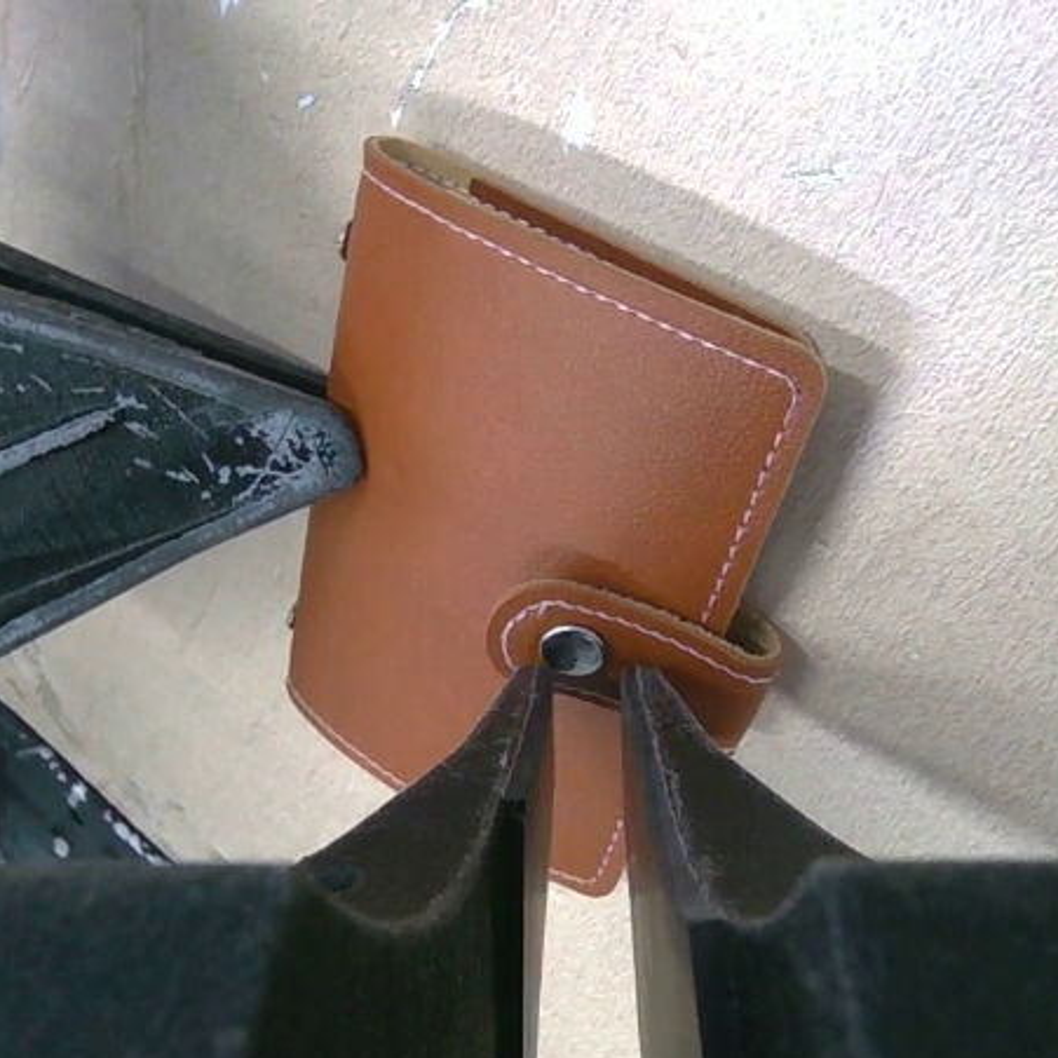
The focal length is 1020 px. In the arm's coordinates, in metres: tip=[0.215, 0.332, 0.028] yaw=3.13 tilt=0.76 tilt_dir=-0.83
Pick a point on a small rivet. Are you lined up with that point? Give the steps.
Small rivet: at (573, 646)
Going straight down, the gripper lands at: (655, 635)
Gap right in the picture ~ 0.000 m
Gap up in the picture ~ 0.007 m
Picture right, in the arm's axes = (cos(yaw), sin(yaw)) = (cos(3.13), sin(3.13)) = (-1.000, 0.012)
Picture up, in the arm's axes = (-sin(yaw), cos(yaw)) = (-0.012, -1.000)
Move = gap right * picture right + gap up * picture up = 0.000 * (-1.000, 0.012) + 0.007 * (-0.012, -1.000) = (0.000, -0.007) m
Target = tip + move = (0.215, 0.332) + (0.000, -0.007) = (0.215, 0.325) m
Length of the move = sqrt(0.000**2 + (-0.007)**2) = 0.007 m
Lined up (within 0.02 m)? 0.007 < 0.02, so yes
